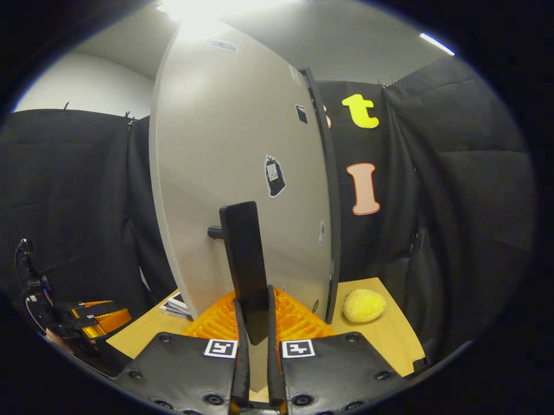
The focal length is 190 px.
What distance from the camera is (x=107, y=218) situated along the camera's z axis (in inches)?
21.93

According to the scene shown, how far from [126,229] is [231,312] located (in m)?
0.866

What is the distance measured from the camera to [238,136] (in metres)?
0.149

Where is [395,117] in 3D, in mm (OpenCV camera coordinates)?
(623, -517, 684)

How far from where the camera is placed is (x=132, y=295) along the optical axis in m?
0.603

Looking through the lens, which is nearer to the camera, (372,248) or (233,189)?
(233,189)

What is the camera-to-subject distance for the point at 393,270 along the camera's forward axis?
751mm

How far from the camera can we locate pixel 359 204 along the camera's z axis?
2.475 ft

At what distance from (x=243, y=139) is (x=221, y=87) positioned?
6.5 cm

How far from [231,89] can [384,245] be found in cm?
88.8

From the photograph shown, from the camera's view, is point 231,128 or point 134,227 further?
point 134,227

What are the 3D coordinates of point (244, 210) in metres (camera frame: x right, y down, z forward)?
(-0.021, 0.002, 0.120)

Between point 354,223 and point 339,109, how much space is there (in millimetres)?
604

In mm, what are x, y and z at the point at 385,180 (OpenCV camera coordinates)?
(516, -147, 748)

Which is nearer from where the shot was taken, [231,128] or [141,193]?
[231,128]

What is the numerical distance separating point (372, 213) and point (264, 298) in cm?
77.4

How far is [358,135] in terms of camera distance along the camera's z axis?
2.392 ft

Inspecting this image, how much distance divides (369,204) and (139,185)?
1052 mm

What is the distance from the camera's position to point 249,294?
119 mm

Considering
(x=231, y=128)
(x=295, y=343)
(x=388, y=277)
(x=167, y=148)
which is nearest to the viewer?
(x=295, y=343)

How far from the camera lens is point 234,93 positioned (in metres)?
0.145

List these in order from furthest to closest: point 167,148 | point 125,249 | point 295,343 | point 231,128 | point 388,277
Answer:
point 388,277
point 125,249
point 231,128
point 167,148
point 295,343

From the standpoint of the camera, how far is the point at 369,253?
75.8 cm
